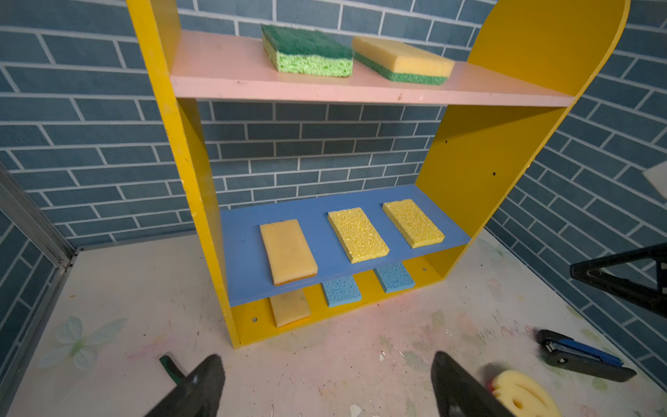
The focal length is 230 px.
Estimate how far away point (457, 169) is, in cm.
50.2
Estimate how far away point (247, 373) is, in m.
0.406
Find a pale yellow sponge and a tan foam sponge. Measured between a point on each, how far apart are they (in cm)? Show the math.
Pale yellow sponge: at (364, 246), depth ~ 42.4 cm
Tan foam sponge: at (293, 262), depth ~ 37.3 cm
Difference across the image ~ 12.5 cm
Depth difference = 42.4 - 37.3 = 5.1 cm
Distance = sqrt(difference across the image**2 + depth difference**2) = sqrt(12.5**2 + 5.1**2) = 13.5 cm
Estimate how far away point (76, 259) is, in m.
0.534
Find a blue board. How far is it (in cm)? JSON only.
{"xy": [251, 285], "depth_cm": 36.0}
